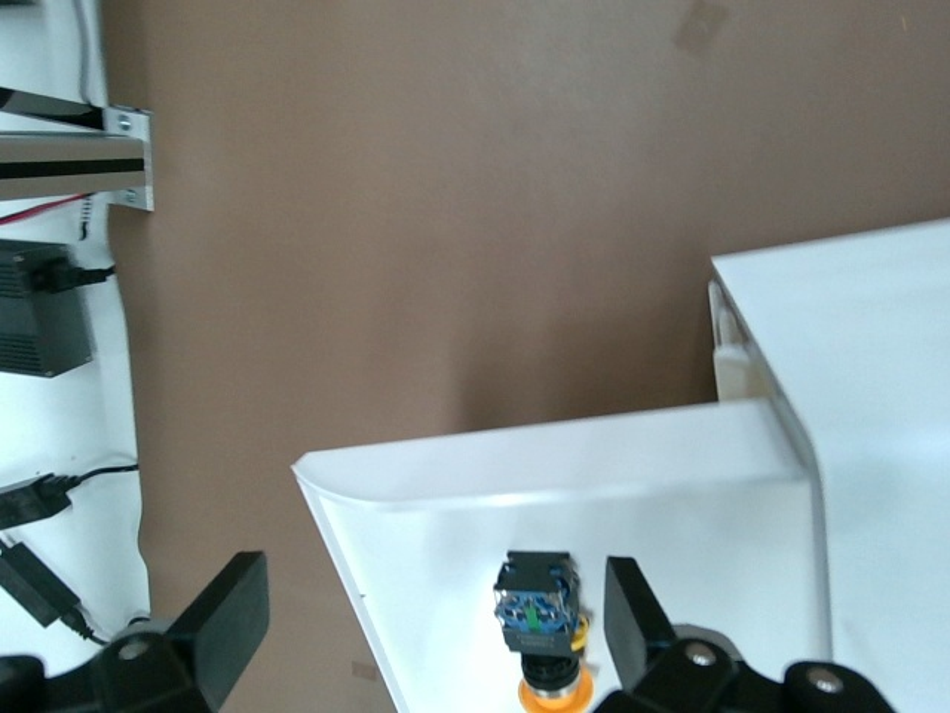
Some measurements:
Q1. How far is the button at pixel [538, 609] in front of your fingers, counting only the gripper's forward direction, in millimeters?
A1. ~101mm

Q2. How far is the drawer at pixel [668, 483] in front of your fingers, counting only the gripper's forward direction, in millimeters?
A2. ~34mm

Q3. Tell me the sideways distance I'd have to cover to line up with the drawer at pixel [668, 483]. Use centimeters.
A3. right by 7.6cm

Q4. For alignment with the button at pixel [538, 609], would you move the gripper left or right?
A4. right

